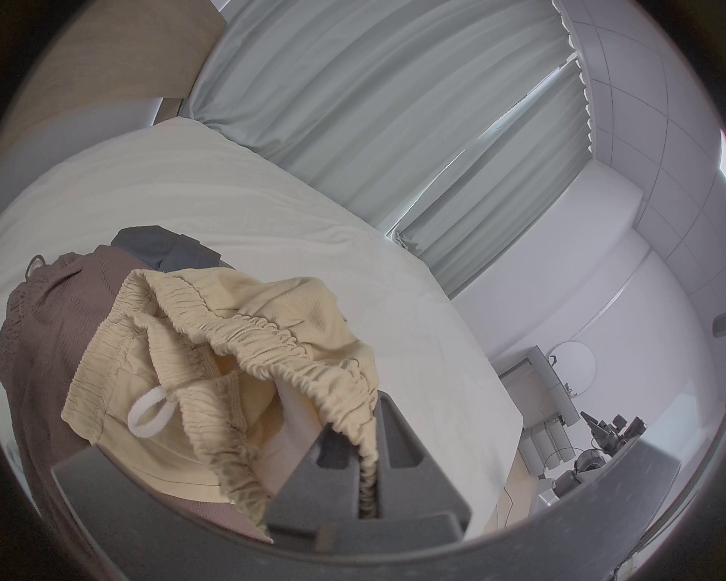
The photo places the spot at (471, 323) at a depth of 210 centimetres.
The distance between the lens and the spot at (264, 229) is 42 centimetres.
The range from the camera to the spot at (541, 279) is 167 centimetres.
